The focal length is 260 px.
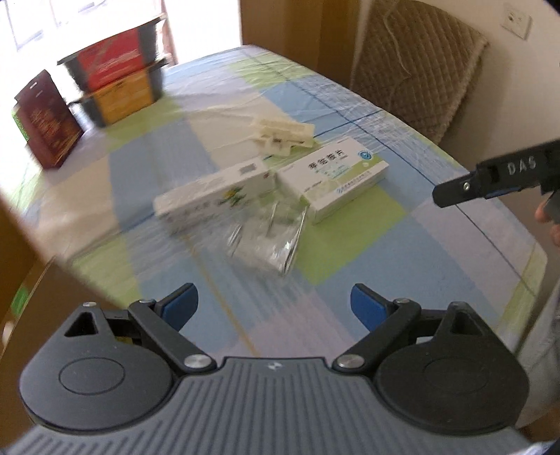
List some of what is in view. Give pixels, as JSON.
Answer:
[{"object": "brown cardboard box", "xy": [42, 308]}, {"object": "dark red box", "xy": [46, 118]}, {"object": "clear plastic packet", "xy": [265, 241]}]

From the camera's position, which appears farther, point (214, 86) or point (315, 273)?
point (214, 86)

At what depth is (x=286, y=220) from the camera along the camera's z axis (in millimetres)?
275

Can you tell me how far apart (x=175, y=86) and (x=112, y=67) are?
0.579ft

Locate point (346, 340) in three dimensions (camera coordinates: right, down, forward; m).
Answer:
(0.061, 0.100, 0.199)

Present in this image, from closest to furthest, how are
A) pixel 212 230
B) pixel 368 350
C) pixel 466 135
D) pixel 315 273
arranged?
pixel 368 350 < pixel 315 273 < pixel 212 230 < pixel 466 135

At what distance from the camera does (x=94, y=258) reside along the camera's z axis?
0.246 metres

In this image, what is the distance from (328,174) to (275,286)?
13.3cm

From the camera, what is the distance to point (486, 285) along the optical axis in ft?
0.711

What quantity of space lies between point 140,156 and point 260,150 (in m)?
0.181

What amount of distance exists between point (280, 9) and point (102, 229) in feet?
2.442

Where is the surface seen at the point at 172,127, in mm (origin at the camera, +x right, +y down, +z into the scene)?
(-166, -155, 382)

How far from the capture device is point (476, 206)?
11.04 inches

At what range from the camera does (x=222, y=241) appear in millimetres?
261

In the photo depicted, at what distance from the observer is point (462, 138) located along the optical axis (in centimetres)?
67.5

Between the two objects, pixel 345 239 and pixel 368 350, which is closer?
pixel 368 350

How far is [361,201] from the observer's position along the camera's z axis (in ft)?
0.945

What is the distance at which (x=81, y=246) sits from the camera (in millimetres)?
254
